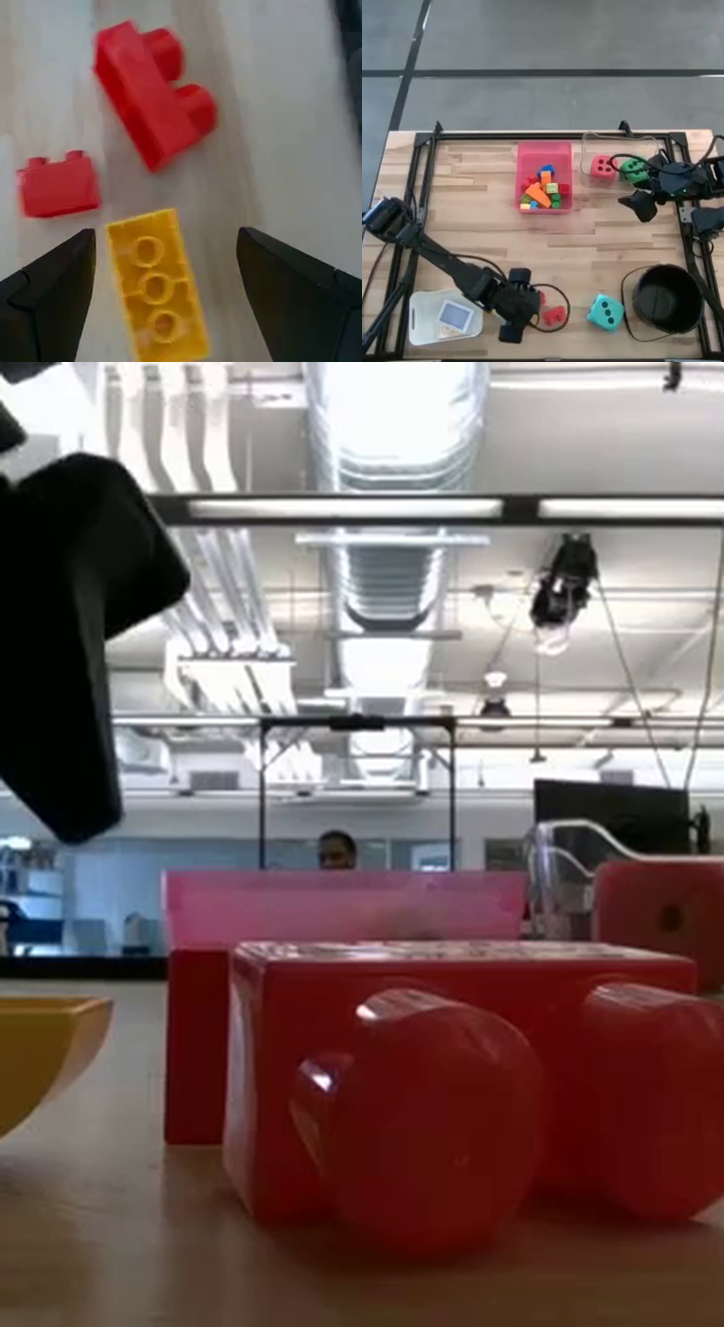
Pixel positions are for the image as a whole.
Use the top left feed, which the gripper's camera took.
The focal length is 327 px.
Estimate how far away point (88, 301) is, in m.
0.094
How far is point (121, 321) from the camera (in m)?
0.155
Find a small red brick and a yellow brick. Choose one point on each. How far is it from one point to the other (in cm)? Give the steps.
Small red brick: pixel (57, 186), depth ≈ 13.1 cm
Yellow brick: pixel (156, 292), depth ≈ 13.8 cm
Gap in the image plane ≈ 6.0 cm
Depth gap = 13.8 - 13.1 = 0.7 cm
Distance = √(gap in the image plane² + depth gap²) = √(6.0² + 0.7²) = 6.0 cm
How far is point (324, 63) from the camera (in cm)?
18.3
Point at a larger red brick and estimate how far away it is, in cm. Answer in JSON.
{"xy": [153, 95], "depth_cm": 14.0}
